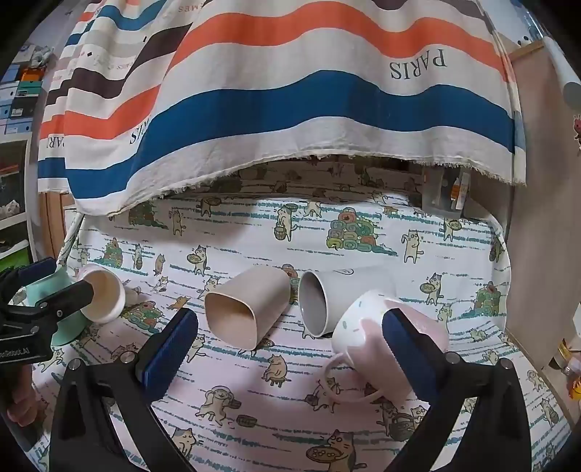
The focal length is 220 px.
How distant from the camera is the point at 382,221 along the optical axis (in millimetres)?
308

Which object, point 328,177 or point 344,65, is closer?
point 344,65

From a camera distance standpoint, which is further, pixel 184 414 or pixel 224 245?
pixel 224 245

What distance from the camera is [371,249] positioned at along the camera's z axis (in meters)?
0.320

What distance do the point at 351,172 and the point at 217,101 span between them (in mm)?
314

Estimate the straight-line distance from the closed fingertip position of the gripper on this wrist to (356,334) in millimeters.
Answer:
84

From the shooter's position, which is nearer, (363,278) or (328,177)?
(363,278)

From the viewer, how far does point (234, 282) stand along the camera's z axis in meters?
0.253

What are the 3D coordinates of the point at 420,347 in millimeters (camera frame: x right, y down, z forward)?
(52, 41, 72)

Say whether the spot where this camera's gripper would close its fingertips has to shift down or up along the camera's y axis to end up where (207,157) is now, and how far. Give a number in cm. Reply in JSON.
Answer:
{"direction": "up", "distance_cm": 14.0}

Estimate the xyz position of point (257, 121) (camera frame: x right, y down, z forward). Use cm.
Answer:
(-4.5, -16.7, 26.7)

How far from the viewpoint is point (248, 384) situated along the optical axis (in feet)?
0.602

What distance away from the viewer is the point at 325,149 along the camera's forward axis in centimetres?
23.6

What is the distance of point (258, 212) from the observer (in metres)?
0.334

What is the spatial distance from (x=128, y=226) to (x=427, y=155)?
561 millimetres

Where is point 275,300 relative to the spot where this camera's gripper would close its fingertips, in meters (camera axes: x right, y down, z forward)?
(-0.019, 0.030, 0.134)

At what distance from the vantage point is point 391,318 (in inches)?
3.91

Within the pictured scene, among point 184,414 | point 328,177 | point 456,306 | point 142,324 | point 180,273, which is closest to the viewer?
point 184,414

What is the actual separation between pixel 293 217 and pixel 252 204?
65 mm

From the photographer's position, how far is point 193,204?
0.348 m

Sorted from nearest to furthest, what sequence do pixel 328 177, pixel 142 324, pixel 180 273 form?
pixel 142 324 → pixel 180 273 → pixel 328 177

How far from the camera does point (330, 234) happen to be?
323 mm

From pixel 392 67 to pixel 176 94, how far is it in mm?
336

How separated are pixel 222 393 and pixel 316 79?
35.6cm

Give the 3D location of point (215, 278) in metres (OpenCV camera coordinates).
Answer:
(-0.127, 0.057, 0.363)

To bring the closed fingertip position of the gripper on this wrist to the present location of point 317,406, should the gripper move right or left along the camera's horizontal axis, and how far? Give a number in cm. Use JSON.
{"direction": "right", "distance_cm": 2.3}

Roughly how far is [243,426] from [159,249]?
13.81 inches
